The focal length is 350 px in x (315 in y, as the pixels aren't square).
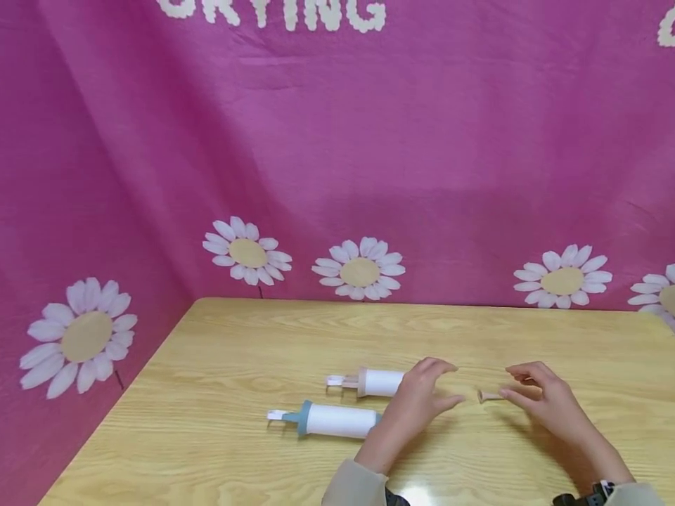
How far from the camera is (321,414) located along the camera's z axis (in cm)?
51.5

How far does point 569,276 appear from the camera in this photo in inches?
25.14

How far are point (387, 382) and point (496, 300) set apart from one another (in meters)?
0.33

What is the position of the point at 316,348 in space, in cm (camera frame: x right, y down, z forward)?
(-3.8, 20.0, 67.1)

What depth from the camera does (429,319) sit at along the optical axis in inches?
27.68

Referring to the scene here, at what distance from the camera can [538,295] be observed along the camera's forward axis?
27.22 inches

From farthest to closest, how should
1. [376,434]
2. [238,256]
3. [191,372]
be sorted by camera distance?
[238,256] > [191,372] > [376,434]

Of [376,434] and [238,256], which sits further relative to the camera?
[238,256]

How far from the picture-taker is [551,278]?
651mm

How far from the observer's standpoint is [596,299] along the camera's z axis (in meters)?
0.66

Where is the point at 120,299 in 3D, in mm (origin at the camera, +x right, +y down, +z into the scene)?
(-333, 80, 579)

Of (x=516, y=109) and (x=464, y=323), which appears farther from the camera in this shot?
(x=464, y=323)

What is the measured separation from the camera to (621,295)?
646mm

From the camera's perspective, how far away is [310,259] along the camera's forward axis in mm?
695

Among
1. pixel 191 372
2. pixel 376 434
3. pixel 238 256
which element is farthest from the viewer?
pixel 238 256

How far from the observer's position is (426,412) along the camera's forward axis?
1.445ft

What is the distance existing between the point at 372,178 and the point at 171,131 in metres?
0.31

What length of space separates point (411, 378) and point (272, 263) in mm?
377

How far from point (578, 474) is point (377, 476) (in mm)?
282

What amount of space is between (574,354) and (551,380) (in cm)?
20.1

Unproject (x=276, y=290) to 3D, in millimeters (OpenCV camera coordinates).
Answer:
(-131, 92, 783)

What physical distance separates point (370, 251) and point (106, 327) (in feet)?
1.43
